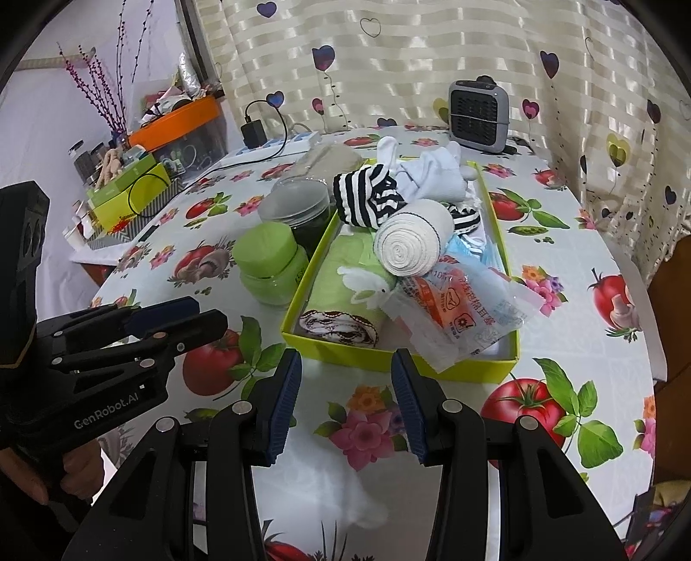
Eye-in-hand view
the depth at the surface at (403, 278) in cm? A rough figure will do. -> Around 17 centimetres.
In this picture, how far from the camera is the surface at (242, 351) in cm? A rough figure will do. -> Around 21 centimetres.
Now find how far the surface at (513, 205) is from the surface at (281, 128). Use cm. A rough figure will do. -> Around 61 centimetres.
How far is the surface at (548, 398) from where the picture was taken in cm? A rough figure will do. -> Around 13 centimetres.
Check which of the surface at (281, 128) and the surface at (519, 137) is farther from the camera. -> The surface at (281, 128).
in the picture how much farther away the surface at (169, 238) is than the surface at (513, 205)
Use cm. A rough figure will do. -> Around 11 centimetres.
